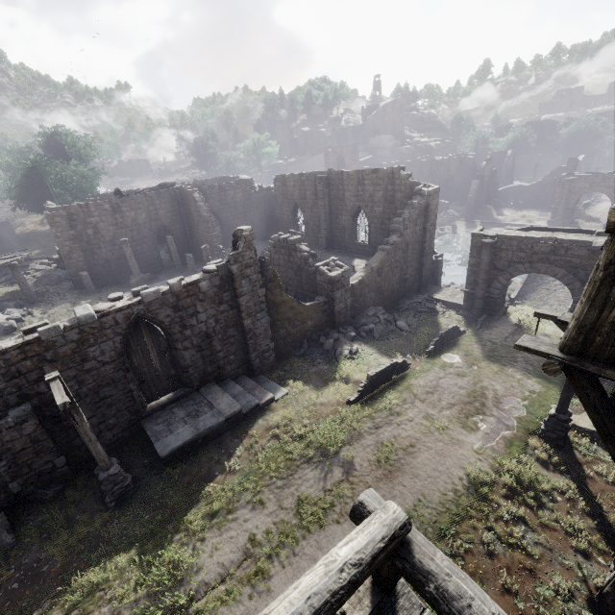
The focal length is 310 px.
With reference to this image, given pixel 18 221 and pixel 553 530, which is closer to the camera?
pixel 553 530

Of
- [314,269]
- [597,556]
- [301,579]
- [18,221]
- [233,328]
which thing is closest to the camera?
[301,579]

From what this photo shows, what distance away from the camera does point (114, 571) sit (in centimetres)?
785

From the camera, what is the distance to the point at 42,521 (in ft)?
30.0

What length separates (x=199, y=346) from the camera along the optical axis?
42.0ft

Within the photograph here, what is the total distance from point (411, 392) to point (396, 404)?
107 cm

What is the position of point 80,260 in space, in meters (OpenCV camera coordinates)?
(-18.51, -3.80, 25.05)

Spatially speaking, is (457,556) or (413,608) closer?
(413,608)

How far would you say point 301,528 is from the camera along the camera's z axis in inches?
332

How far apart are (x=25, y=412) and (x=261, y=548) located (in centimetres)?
792

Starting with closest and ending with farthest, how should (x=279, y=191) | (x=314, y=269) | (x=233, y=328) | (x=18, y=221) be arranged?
(x=233, y=328)
(x=314, y=269)
(x=279, y=191)
(x=18, y=221)

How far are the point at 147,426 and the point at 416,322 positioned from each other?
51.8ft

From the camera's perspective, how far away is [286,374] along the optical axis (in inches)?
593

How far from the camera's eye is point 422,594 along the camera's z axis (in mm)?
3578

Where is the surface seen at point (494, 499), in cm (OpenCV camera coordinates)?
(548, 562, 901)

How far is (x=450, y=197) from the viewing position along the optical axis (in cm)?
5781

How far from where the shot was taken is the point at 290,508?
8930 millimetres

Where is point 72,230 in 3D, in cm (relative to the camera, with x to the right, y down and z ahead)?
(-1843, -607, 2412)

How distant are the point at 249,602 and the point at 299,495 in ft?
8.83

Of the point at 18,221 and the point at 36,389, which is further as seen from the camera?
the point at 18,221

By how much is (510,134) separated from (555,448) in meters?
87.7

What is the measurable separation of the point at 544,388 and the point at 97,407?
1768 cm

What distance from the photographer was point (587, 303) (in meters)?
5.25
